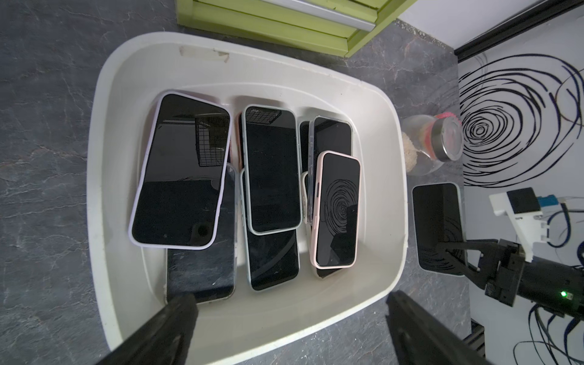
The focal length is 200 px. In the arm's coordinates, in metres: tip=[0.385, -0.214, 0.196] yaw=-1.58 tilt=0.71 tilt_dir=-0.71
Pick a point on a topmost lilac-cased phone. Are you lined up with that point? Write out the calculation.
Topmost lilac-cased phone: at (181, 171)
Going straight down, the gripper lands at: (223, 238)
Gap right in the picture ≈ -0.045 m
Gap up in the picture ≈ 0.071 m
Picture right, in the arm's axes = (cos(yaw), sin(yaw)) = (cos(-1.58), sin(-1.58)) = (-0.009, -1.000)
Picture up, in the arm's axes = (-sin(yaw), cos(yaw)) = (1.000, -0.009)
Move = gap right * picture right + gap up * picture up = -0.045 * (-0.009, -1.000) + 0.071 * (1.000, -0.009) = (0.071, 0.044) m
New position = tip + move = (0.385, -0.214) + (0.071, 0.044) = (0.456, -0.170) m
Length of the move = sqrt(0.071^2 + 0.044^2) = 0.084 m
Lined up (within 0.02 m)? 0.084 >= 0.02, so no
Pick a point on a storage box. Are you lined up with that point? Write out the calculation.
Storage box: at (120, 126)
Going straight down, the gripper lands at: (223, 238)
Gap right in the picture ≈ -0.090 m
Gap up in the picture ≈ 0.101 m
Picture right, in the arm's axes = (cos(yaw), sin(yaw)) = (cos(-1.58), sin(-1.58)) = (-0.009, -1.000)
Picture up, in the arm's axes = (-sin(yaw), cos(yaw)) = (1.000, -0.009)
Move = gap right * picture right + gap up * picture up = -0.090 * (-0.009, -1.000) + 0.101 * (1.000, -0.009) = (0.102, 0.089) m
New position = tip + move = (0.385, -0.214) + (0.102, 0.089) = (0.487, -0.125) m
Length of the move = sqrt(0.102^2 + 0.089^2) = 0.135 m
Lined up (within 0.02 m)? 0.135 >= 0.02, so no
